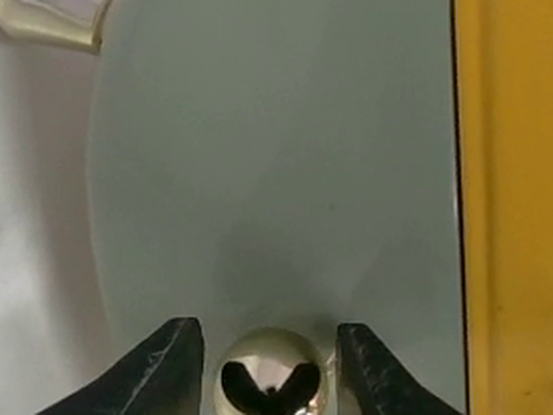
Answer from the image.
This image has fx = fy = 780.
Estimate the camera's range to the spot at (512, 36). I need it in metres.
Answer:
0.117
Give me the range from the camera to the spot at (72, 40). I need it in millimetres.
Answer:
159
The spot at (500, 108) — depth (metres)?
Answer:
0.123
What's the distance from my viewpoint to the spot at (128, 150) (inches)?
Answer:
5.6
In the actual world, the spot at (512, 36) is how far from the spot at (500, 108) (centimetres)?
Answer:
1.1
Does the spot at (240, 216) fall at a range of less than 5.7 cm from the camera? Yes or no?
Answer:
No.
